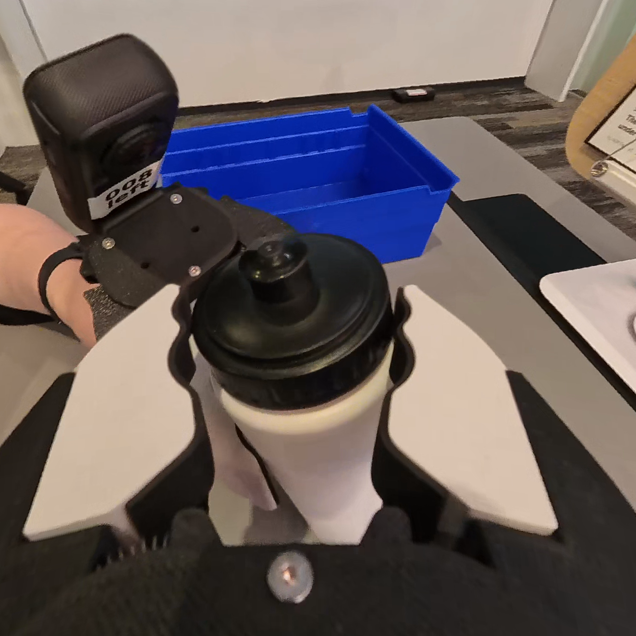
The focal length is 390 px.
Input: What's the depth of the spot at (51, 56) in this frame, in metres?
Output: About 2.14 m
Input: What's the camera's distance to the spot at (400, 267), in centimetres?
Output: About 45 cm
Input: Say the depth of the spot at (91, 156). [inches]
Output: About 5 in
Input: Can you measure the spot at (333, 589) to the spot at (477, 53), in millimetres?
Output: About 3599 mm
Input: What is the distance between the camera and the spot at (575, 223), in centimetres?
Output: About 52 cm
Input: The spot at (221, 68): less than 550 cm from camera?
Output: Yes
